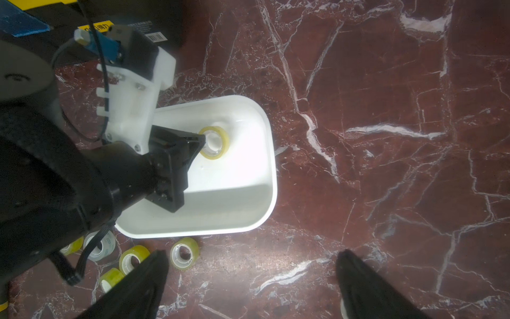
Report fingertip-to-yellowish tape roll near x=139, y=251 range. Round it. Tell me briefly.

My estimate: 0.30 m.

